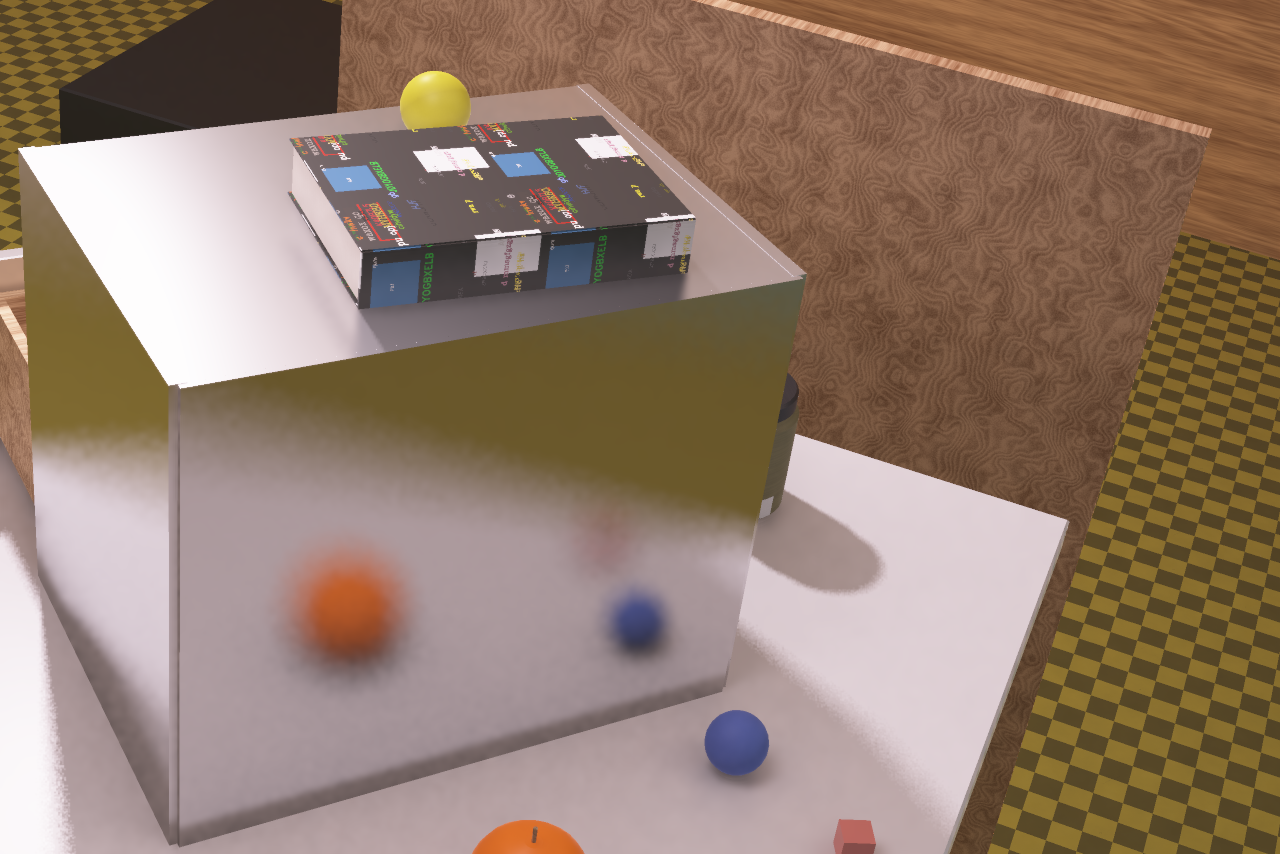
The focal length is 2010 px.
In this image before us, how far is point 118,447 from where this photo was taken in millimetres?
1074

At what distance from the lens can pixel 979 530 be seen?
4.919ft

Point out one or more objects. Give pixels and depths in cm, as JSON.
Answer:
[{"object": "book", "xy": [486, 209], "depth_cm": 108.7}]

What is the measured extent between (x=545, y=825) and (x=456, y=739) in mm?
121

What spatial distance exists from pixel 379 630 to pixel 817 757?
0.310 meters

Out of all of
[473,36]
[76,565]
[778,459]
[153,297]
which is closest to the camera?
[153,297]

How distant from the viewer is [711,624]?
126.6cm

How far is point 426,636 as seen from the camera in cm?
114.5

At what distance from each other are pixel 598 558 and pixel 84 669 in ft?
1.098

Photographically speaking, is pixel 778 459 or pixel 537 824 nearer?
pixel 537 824

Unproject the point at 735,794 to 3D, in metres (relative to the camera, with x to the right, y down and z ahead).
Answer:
(0.058, 0.225, 1.230)

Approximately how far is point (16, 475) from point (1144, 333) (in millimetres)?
900

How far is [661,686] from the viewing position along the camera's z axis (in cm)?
127.5

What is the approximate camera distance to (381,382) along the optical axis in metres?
1.028

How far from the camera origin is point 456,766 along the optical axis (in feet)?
3.996

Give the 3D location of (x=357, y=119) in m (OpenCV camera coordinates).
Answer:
(-0.174, -0.189, 1.238)

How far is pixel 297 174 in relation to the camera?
1.130 metres

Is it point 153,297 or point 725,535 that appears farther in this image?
point 725,535
